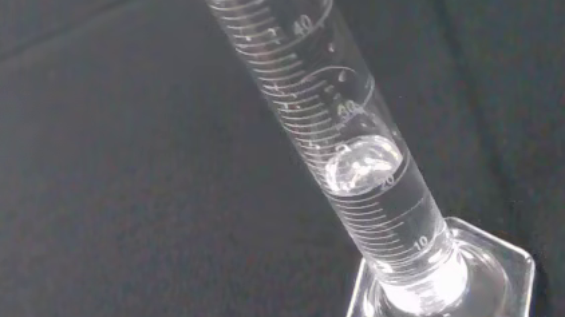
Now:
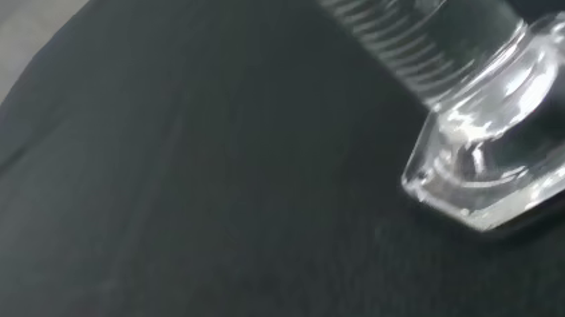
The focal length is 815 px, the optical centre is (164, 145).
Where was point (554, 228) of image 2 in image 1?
out of view
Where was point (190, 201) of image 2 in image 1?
[104, 273]
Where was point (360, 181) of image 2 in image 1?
[292, 307]
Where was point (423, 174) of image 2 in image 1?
out of view
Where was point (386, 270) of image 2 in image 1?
out of view
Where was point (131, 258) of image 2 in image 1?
out of view
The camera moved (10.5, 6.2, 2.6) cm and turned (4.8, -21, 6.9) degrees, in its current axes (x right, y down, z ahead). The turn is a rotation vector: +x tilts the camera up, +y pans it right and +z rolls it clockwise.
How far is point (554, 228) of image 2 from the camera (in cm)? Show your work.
Match in image 1: out of view, so can't triangulate
Depth ≈ 16.8 cm
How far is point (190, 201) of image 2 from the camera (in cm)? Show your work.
Match in image 1: (104, 273)
Lens distortion: small
Corrected for the turn = (104, 273) rotated by (-4.8, 21, -6.9) degrees = (433, 340)
Parallax in x = 433 − 190 = 243 px
Pixels from centre = 433 − 164 = 269 px
Depth = (focal length × move right − pixels from centre × move ahead) / parallax = (815 × 10.5 − 269 × 2.6) / 243 = (8557.5 − 699.4) / 243 = 7858.1 / 243 = 32.3 cm
